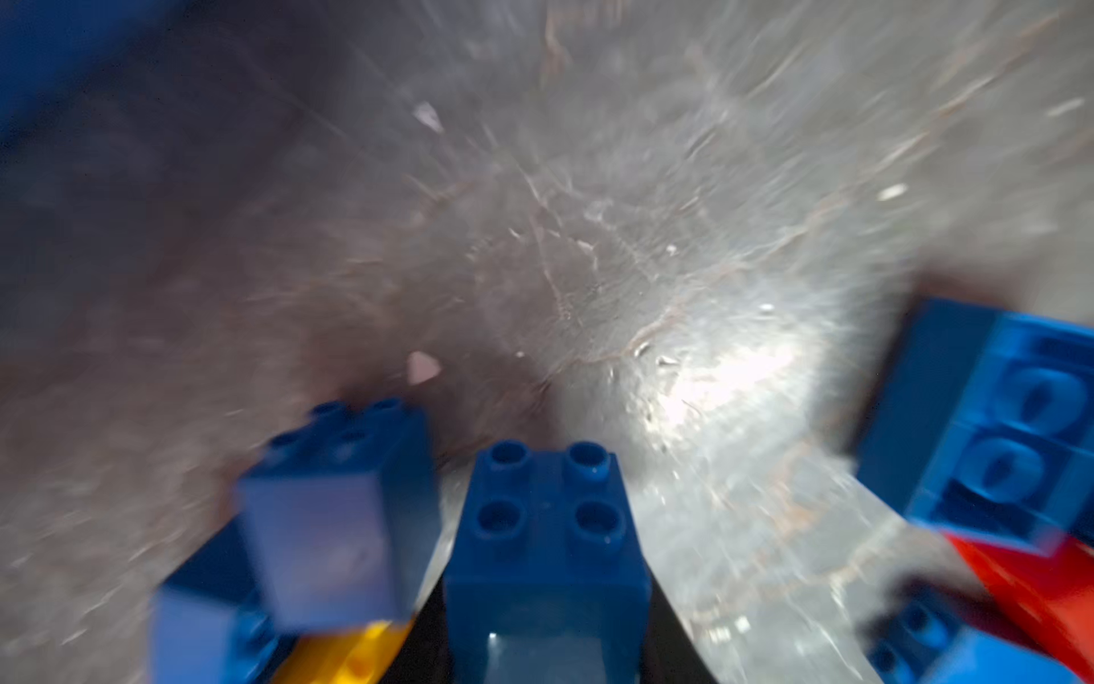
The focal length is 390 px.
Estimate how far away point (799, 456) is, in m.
0.111
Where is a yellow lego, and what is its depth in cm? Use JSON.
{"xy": [339, 659], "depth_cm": 10.5}
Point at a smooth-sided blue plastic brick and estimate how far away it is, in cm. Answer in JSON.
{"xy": [545, 575], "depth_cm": 6.0}
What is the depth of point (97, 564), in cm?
12.9
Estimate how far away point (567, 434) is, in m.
0.112
